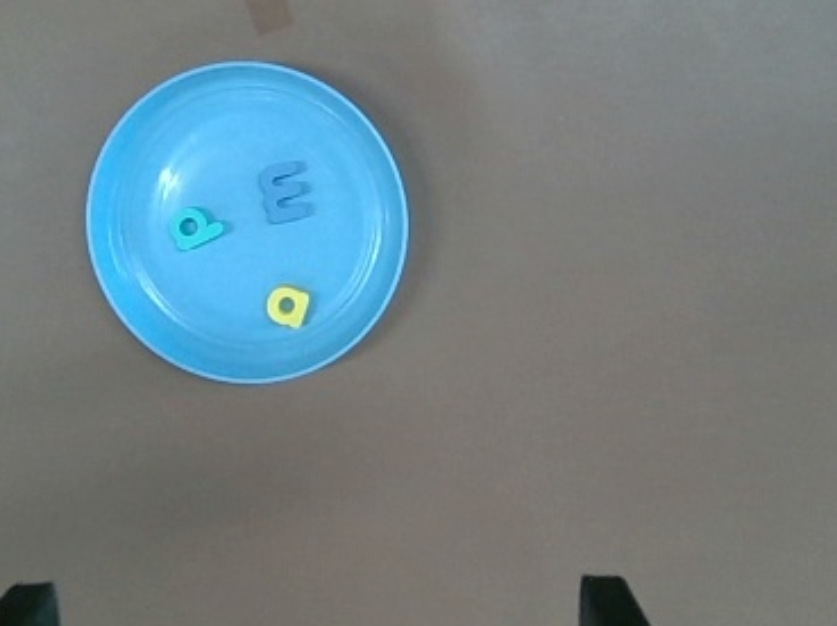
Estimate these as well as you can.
What is the depth gap between the gripper fingertips and the blue plate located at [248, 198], along the approach direction only? Round it.
=> 40 centimeters forward.
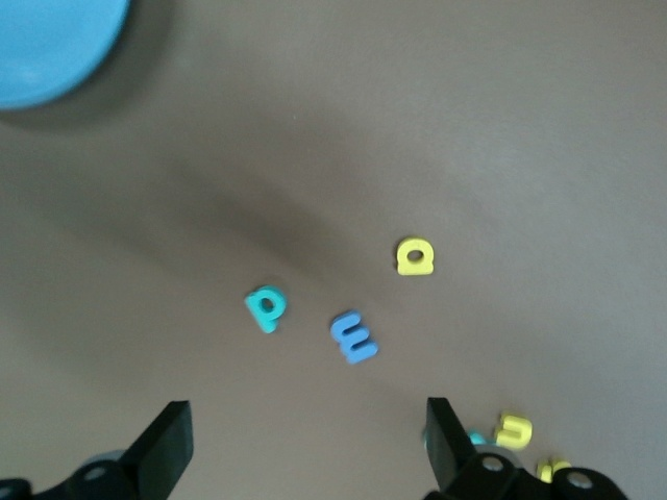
What is the depth gap between the gripper fingertips and the blue plate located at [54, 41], along the approach direction only? Round it.
=> 10 centimeters forward.
